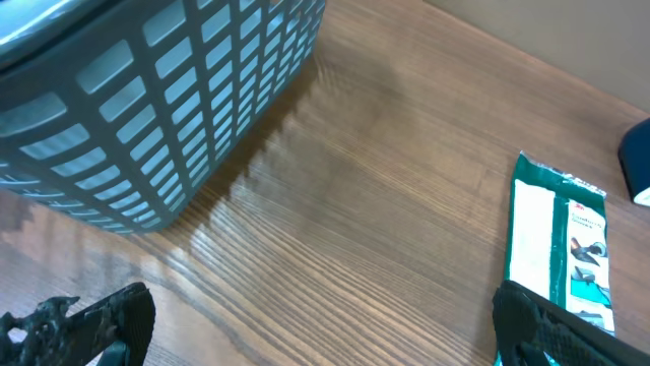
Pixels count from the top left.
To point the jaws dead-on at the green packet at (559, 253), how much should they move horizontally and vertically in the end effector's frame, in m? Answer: Right by 0.279 m and down by 0.174 m.
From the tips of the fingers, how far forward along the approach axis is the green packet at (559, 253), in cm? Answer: 24.4 cm.
